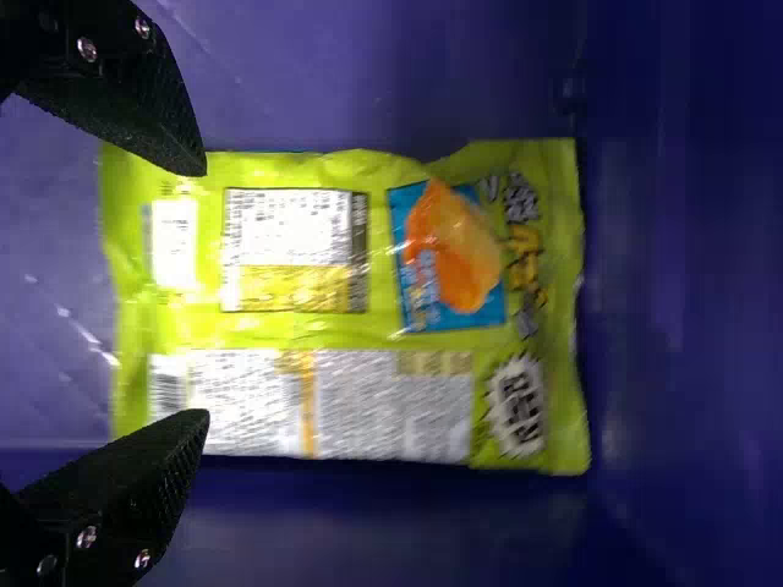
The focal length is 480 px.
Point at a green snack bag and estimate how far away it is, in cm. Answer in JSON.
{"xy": [356, 318], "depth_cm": 22.0}
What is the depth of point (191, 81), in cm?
26.1
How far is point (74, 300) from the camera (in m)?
0.267
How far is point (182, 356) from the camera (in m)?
0.223
